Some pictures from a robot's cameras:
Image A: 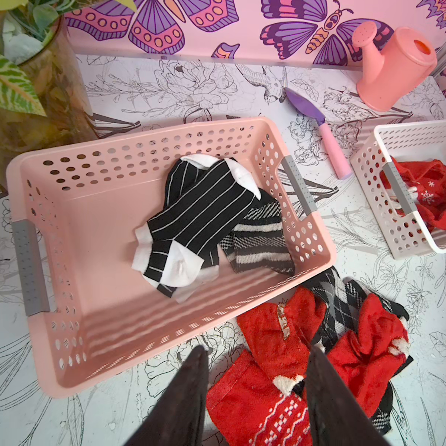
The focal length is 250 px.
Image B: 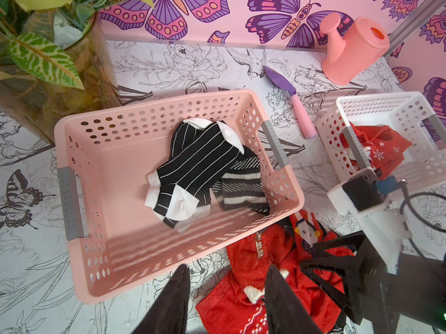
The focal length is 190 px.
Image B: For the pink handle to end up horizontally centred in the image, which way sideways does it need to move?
Left

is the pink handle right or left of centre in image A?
Right

